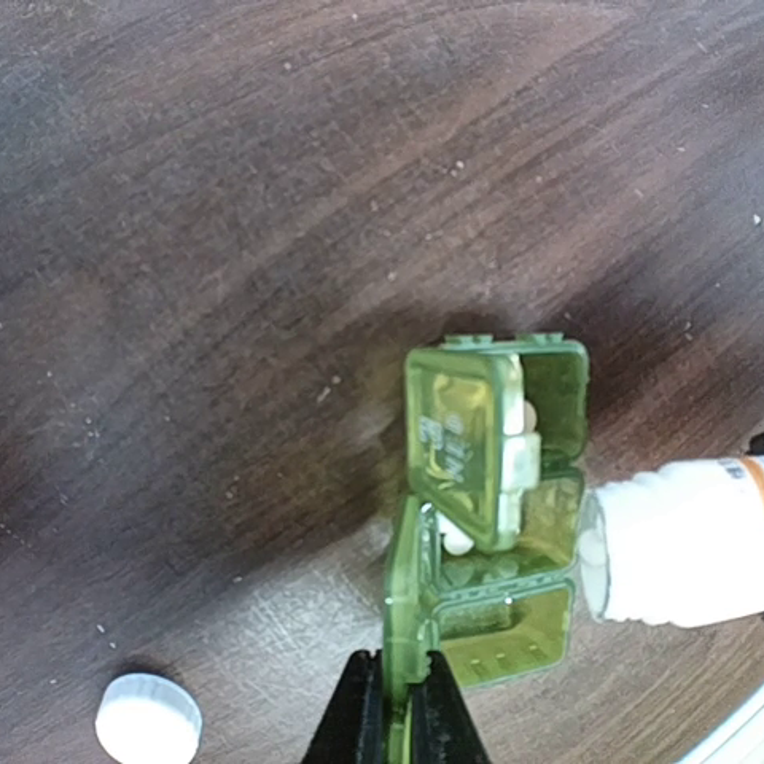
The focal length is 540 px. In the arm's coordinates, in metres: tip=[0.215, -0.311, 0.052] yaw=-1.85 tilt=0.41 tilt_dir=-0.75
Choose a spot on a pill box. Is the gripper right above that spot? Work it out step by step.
Pill box: at (503, 623)
Where the gripper would land: (364, 586)
Gap right in the picture ≈ 0.034 m
Gap up in the picture ≈ -0.006 m
Picture right, in the arm's axes = (cos(yaw), sin(yaw)) = (cos(-1.85), sin(-1.85)) = (-0.276, -0.961)
Picture up, in the arm's axes = (-sin(yaw), cos(yaw)) = (0.961, -0.276)
Move = gap right × picture right + gap up × picture up = 0.034 × (-0.276, -0.961) + (-0.006) × (0.961, -0.276) = (-0.015, -0.031) m
New position = tip + move = (0.215, -0.311) + (-0.015, -0.031) = (0.200, -0.342) m
Length of the move = √((-0.015)² + (-0.031)²) = 0.034 m
Lined up (within 0.02 m)? 0.034 ≥ 0.02, so no
